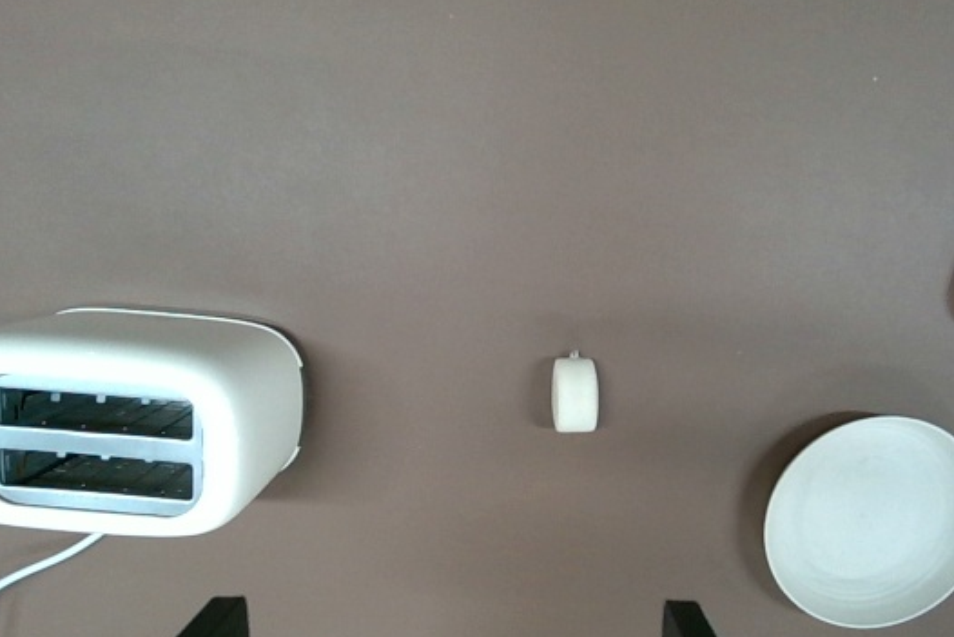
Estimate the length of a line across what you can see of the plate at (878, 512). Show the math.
Actual size ≈ 19.5 cm
Edges: (876, 418), (876, 627)
Size in the image = 627 - 418 = 209 px
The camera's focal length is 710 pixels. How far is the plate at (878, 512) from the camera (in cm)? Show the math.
Distance from the camera = focal length * actual size / size in the image = 710 * 19.5 / 209 = 66.2 cm
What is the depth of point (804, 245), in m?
0.593
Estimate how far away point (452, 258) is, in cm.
59.1
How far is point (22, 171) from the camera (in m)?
0.574
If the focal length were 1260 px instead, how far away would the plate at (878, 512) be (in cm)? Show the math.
Distance from the camera = focal length * actual size / size in the image = 1260 * 19.5 / 209 = 117.6 cm
